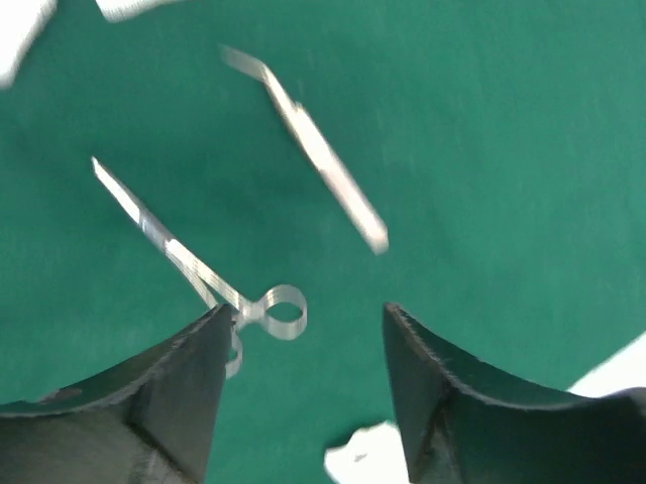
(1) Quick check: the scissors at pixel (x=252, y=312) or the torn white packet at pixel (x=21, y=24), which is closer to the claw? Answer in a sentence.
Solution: The scissors are nearest.
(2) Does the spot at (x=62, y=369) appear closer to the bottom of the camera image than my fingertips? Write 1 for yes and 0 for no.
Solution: 1.
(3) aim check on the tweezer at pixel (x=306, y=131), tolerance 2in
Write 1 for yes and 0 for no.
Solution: 1
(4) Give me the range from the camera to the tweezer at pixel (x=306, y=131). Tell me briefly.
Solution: 6.9in from the camera.
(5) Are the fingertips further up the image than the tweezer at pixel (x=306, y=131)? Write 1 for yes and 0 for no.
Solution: 0.
